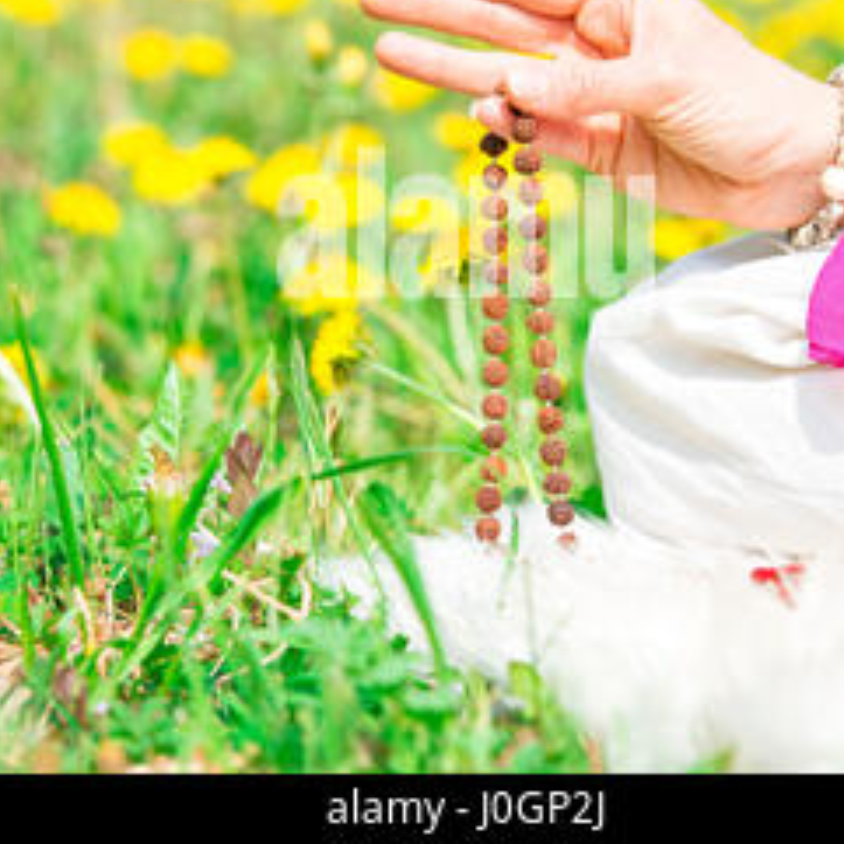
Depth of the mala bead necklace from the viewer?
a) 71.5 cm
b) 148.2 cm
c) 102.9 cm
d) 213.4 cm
c
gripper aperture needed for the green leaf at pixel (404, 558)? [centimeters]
1.0 cm.
